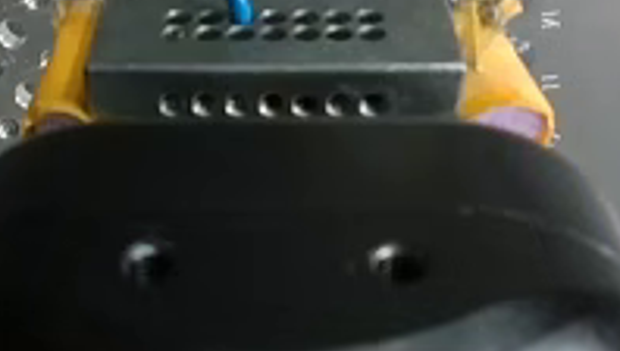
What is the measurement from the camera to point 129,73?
110 mm

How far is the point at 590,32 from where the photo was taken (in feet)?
0.963

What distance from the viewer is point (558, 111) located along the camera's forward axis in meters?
0.303

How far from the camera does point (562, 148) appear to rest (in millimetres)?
308

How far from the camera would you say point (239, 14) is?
11.5 cm

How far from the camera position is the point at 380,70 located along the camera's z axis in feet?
0.366

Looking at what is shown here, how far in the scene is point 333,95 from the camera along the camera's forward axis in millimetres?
113

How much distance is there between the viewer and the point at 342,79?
0.112 meters

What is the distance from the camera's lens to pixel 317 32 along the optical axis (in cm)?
11.4
